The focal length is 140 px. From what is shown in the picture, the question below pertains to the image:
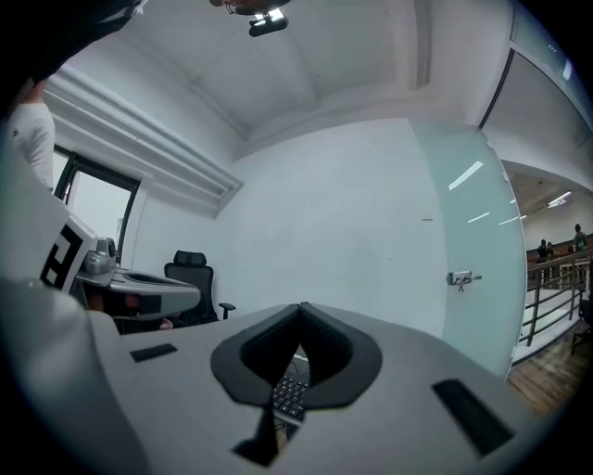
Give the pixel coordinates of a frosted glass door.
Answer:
[473, 270]

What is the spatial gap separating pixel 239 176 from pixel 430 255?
2.245m

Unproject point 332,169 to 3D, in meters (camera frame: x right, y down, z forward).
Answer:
(0.299, -0.616, 1.208)

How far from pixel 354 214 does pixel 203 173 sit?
1.725 m

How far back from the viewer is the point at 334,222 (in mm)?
1098

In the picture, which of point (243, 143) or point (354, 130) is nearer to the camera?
point (354, 130)

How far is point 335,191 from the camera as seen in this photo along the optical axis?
1.150m

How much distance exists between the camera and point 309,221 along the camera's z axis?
1192 mm

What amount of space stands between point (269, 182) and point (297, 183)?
37.8 cm

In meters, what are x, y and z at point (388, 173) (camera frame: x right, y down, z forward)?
(0.730, -0.517, 0.984)

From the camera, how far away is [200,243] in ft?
5.366

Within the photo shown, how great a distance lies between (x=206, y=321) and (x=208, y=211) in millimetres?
1416

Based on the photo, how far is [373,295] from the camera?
2.837 feet

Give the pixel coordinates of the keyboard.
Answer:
[289, 396]

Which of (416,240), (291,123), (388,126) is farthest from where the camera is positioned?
(291,123)

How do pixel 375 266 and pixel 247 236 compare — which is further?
pixel 247 236

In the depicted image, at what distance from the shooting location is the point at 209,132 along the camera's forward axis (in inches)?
62.32

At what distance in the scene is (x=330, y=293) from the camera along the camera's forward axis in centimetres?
99.5

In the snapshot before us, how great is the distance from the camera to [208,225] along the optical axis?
1762 millimetres
